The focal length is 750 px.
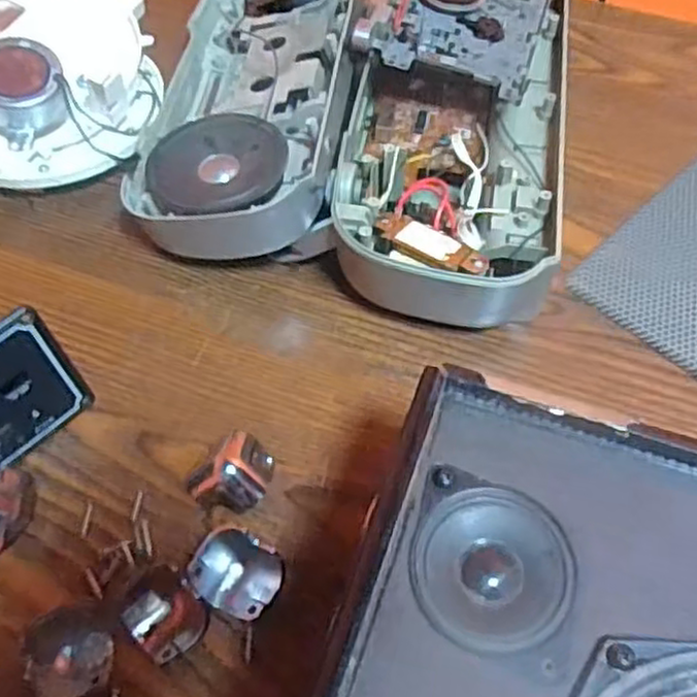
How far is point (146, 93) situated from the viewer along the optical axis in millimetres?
451

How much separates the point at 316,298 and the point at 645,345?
0.175m

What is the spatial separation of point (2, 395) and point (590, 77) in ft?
1.325

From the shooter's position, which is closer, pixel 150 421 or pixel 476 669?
pixel 476 669

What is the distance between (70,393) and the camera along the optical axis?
0.346 meters

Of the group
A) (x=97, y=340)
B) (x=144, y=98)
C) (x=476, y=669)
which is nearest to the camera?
(x=476, y=669)

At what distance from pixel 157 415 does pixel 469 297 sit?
16.2 cm

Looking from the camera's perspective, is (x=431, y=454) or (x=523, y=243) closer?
(x=431, y=454)

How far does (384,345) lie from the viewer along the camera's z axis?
1.254 feet

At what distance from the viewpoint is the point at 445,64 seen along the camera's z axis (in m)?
0.415

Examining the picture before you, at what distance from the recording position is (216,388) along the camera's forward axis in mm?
373

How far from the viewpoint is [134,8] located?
45.8 centimetres

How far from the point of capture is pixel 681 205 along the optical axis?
1.421 ft

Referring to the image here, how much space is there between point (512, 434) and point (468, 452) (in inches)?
0.70

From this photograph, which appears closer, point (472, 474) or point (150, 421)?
point (472, 474)

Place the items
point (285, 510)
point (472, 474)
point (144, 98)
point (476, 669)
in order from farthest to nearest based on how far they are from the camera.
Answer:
point (144, 98) → point (285, 510) → point (472, 474) → point (476, 669)

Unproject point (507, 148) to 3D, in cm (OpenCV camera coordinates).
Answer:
(8.8, -11.0, 40.5)

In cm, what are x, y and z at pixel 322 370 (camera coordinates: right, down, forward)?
(-1.3, 1.1, 37.7)

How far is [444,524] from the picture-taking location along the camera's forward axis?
241mm

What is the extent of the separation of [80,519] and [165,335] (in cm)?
10.1

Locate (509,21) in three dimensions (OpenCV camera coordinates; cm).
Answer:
(9.7, -19.7, 44.3)

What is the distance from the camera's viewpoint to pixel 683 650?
0.220 metres

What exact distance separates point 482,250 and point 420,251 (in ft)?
0.101
